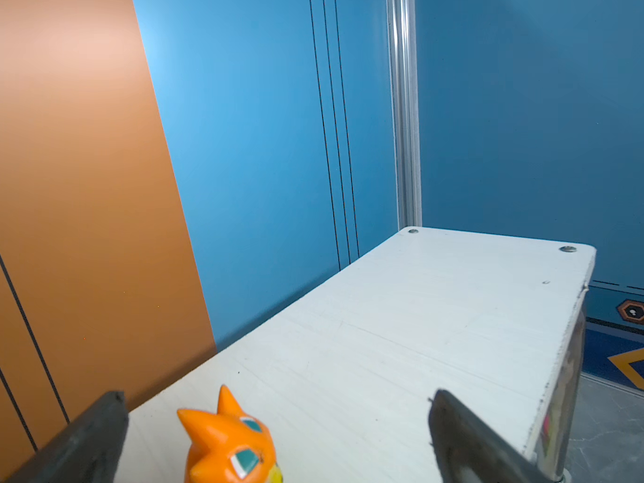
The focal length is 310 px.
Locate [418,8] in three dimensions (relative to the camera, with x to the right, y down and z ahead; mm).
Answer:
(205, -474, 699)

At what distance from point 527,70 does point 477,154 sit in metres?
0.162

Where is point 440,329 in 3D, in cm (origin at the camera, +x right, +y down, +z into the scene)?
(9.0, 6.3, 26.2)

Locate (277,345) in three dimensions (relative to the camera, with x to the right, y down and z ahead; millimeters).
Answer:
(-39, 81, 263)

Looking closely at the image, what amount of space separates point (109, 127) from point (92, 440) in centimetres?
36.4

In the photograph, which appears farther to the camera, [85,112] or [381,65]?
[381,65]

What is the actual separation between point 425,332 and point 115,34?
0.429m

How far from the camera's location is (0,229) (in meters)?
0.270

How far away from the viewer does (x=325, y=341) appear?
26.2 cm

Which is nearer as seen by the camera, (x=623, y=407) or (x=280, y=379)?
(x=280, y=379)

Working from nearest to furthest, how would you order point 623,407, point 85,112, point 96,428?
point 96,428 → point 85,112 → point 623,407

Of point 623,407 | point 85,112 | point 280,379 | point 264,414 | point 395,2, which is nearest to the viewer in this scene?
point 264,414

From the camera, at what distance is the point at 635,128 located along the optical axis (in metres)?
0.578

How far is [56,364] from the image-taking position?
32.4cm

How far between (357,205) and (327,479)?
60.1cm

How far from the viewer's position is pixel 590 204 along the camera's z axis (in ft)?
2.128

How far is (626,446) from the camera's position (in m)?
0.553

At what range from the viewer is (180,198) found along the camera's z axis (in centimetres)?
41.1

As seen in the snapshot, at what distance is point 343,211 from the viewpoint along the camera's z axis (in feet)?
2.283

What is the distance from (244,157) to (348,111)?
280 millimetres

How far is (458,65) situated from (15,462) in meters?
0.925

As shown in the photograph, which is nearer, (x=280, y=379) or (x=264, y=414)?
(x=264, y=414)

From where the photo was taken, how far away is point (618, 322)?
68.8 centimetres
